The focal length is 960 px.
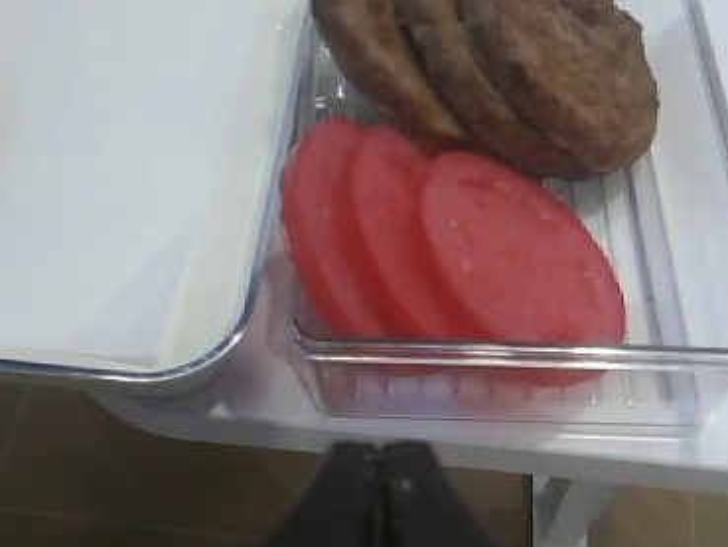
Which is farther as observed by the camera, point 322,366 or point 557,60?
point 557,60

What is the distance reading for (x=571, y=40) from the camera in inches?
13.07

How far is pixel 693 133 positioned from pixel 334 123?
14.5 centimetres

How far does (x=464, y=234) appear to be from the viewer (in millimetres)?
284

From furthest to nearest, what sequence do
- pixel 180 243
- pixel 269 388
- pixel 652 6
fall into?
pixel 652 6 → pixel 180 243 → pixel 269 388

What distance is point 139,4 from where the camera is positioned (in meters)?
0.397

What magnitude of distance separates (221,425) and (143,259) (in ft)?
0.215

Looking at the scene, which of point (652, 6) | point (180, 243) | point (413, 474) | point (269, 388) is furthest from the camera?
point (652, 6)

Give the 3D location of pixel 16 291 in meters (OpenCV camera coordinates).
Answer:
(-0.111, 0.006, 0.313)

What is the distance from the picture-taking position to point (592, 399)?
11.44 inches

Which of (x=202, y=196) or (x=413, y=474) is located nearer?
(x=413, y=474)

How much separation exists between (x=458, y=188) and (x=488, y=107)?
0.030 metres

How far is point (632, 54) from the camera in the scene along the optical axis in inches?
14.06

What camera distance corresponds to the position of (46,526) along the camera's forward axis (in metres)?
1.092

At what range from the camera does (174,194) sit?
33.9 cm

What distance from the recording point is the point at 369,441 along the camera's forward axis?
28.9 cm

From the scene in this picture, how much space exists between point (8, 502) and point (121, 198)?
2.893 feet

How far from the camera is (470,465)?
0.994 ft

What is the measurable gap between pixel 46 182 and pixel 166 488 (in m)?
0.840

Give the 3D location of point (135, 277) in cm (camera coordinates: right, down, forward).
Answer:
(-7.5, 0.1, 31.8)

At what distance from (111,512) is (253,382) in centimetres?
87.8

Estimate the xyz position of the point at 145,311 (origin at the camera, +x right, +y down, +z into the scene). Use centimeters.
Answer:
(-7.0, 1.2, 31.1)

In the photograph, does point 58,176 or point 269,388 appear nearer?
point 269,388
